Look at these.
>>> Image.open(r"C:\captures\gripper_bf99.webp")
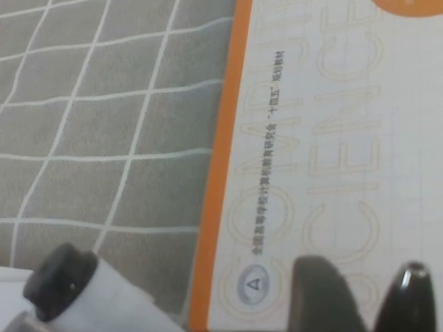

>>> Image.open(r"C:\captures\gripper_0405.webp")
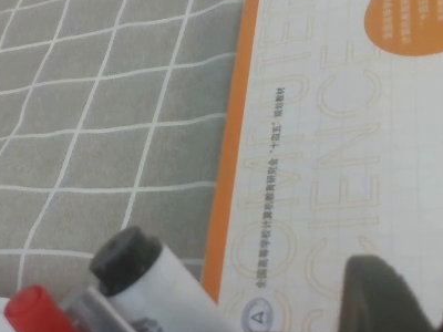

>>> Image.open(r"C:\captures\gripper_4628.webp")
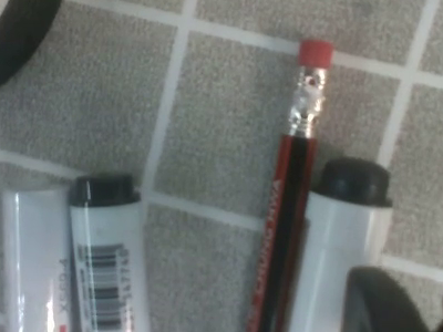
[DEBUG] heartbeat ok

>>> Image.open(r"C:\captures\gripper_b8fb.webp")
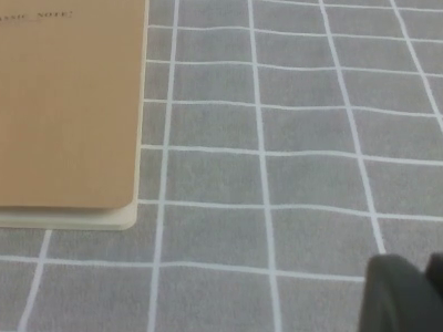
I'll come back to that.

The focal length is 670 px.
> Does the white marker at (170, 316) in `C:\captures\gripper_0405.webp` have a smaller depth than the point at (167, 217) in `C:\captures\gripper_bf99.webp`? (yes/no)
yes
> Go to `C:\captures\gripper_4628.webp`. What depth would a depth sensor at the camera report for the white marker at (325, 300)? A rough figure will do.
roughly 14 cm
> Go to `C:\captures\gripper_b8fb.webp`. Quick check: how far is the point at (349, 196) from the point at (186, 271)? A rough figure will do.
roughly 9 cm
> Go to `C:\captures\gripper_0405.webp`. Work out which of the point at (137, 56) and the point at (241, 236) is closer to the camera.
the point at (241, 236)
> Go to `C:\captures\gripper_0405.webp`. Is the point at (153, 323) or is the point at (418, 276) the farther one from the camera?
the point at (418, 276)
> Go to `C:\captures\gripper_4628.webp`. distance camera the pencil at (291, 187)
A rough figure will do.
roughly 14 cm
